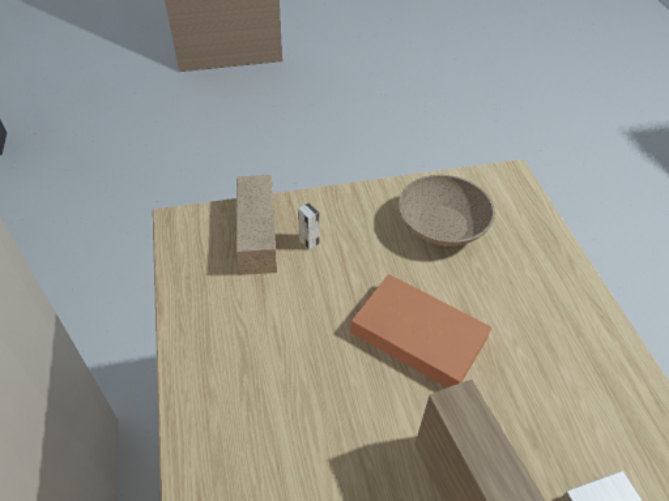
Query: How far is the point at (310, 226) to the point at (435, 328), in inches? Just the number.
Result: 8.2
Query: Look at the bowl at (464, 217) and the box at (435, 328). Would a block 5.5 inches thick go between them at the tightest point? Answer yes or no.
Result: No
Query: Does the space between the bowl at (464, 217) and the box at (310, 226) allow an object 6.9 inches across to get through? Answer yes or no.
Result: No
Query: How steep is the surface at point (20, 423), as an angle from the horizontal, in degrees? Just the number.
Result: 90
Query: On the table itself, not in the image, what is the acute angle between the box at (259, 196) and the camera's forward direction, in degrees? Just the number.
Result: 7
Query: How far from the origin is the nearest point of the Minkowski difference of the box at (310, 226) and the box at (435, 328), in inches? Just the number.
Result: 4.5
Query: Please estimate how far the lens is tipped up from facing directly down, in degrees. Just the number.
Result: 41
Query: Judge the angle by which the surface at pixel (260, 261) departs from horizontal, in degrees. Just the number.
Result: 90
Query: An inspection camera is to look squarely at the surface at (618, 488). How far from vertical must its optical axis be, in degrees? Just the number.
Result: 0
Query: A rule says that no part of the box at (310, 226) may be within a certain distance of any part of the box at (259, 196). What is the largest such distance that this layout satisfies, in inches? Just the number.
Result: 1.3
